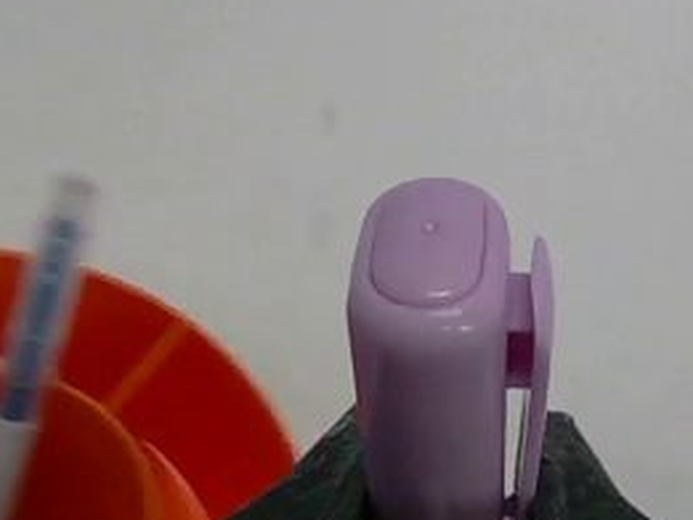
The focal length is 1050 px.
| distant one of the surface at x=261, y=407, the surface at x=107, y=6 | surface at x=107, y=6 |
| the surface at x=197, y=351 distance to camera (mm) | 270 |
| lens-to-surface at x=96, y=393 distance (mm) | 279 |
